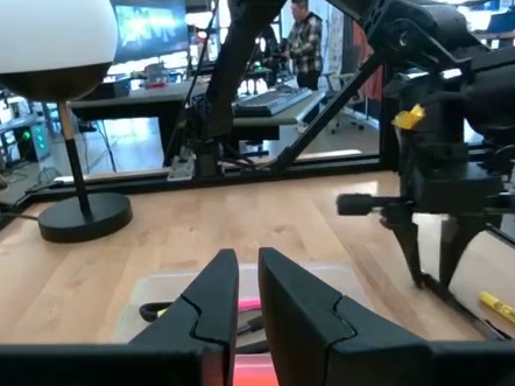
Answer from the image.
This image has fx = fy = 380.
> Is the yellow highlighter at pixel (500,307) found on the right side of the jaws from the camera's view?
yes
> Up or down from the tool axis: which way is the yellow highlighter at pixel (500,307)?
down
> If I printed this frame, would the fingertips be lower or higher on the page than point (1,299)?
higher
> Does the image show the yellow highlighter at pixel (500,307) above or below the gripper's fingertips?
below
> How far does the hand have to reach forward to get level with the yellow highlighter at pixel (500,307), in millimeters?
195
